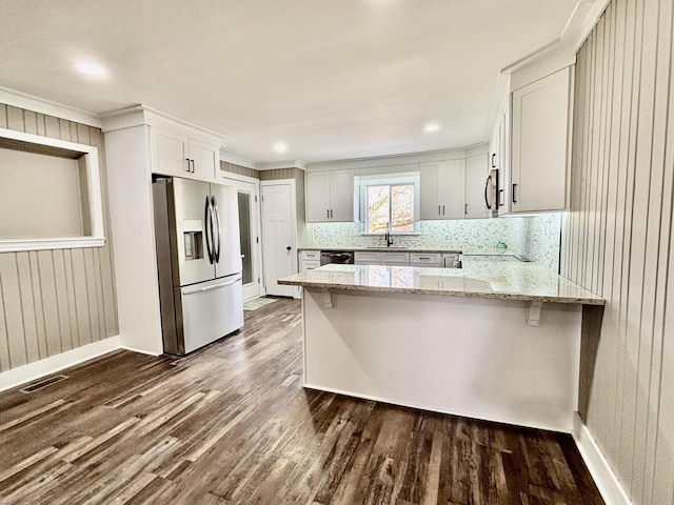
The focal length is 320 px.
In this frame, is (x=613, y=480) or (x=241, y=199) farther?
(x=241, y=199)

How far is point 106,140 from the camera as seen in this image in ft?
10.7

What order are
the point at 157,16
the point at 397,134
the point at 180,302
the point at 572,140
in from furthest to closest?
the point at 397,134
the point at 180,302
the point at 572,140
the point at 157,16

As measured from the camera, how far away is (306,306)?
2551 millimetres

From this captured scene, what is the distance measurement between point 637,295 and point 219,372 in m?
2.93

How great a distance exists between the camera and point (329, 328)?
249 cm

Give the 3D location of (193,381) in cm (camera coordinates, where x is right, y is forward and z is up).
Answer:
(-123, 273, -111)

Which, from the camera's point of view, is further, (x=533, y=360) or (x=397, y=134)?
(x=397, y=134)

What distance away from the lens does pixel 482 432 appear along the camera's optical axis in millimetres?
1978

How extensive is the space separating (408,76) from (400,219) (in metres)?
3.21

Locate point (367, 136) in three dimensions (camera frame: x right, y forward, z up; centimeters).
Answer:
(38, 404, 148)

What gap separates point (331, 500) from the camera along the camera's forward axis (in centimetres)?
150

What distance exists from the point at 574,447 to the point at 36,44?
13.0ft

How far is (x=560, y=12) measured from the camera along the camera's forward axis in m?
1.71

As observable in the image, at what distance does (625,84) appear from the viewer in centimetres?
139

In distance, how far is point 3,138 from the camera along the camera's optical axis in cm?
257

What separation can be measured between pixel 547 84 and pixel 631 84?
0.89 m

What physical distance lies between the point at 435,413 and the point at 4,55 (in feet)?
12.0

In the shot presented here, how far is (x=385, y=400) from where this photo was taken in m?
2.34

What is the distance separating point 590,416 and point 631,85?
1.65 meters

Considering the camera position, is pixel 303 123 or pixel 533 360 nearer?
pixel 533 360

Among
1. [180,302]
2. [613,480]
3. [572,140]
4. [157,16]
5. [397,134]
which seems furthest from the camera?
[397,134]

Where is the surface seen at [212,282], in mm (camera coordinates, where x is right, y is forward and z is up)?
(-1393, 3543, -335)
